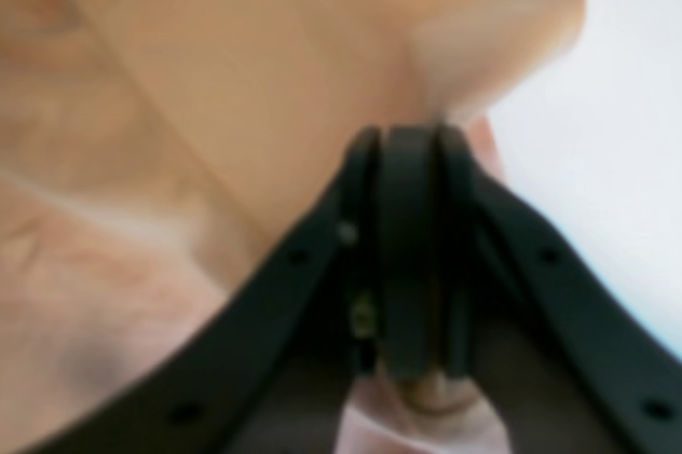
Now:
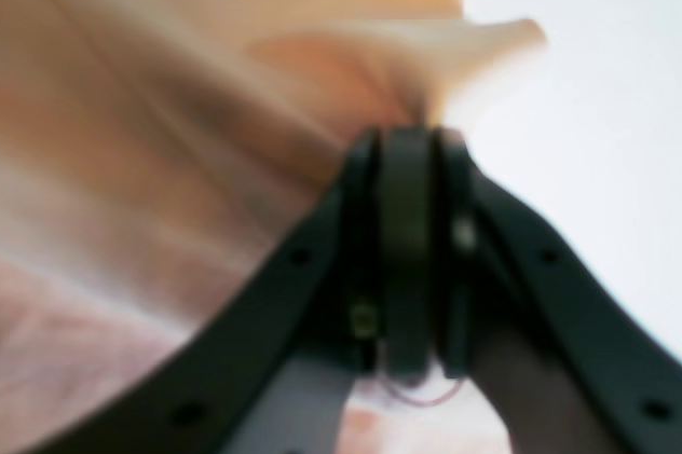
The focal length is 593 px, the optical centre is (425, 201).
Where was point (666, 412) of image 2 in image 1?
on the gripper
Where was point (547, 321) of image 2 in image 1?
on the gripper
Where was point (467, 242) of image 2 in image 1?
on the gripper
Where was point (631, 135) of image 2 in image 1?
out of view
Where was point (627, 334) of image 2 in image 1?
on the gripper
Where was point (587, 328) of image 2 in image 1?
on the gripper
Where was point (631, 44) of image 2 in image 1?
out of view
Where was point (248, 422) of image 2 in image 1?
on the gripper
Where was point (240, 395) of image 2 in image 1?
on the gripper
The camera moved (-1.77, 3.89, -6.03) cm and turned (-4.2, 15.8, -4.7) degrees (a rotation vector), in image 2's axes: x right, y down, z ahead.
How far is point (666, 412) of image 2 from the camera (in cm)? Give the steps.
In image 1: it moves with the camera, so can't triangulate
Depth by eye ≈ 5.9 cm
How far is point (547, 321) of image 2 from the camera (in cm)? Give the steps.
In image 1: it moves with the camera, so can't triangulate
Depth by eye ≈ 7.1 cm
